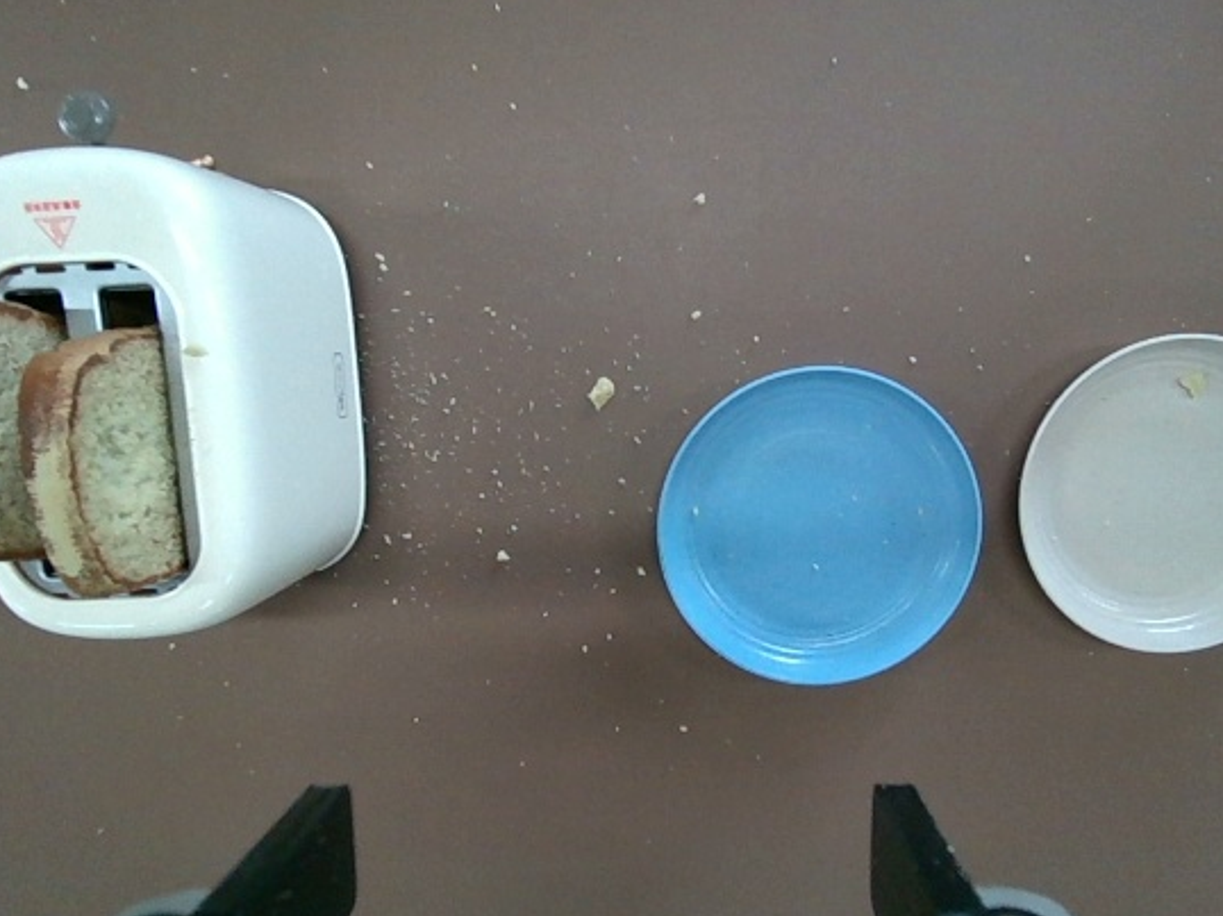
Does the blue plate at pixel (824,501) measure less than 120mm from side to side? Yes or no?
No.

